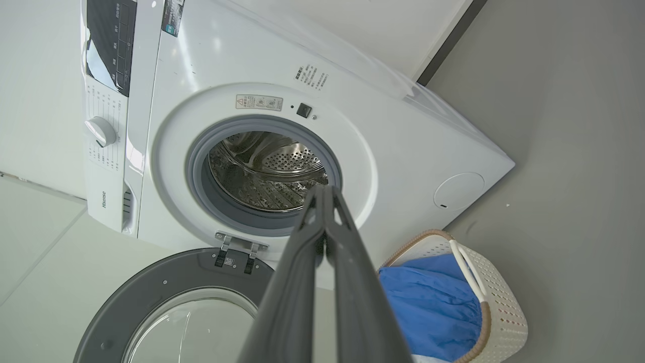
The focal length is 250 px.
Q1. Camera-to-point at (211, 198) range? I need it in m. No need to be exact.
A1. 0.60

Q2. How much distance separates the camera from the point at (171, 271)? I need it in m. No need to be exact.
A2. 0.56

Q3. Where along the depth axis is the point at (559, 292), counting from the camera? I need it in m. No need to be exact.
A3. 0.40

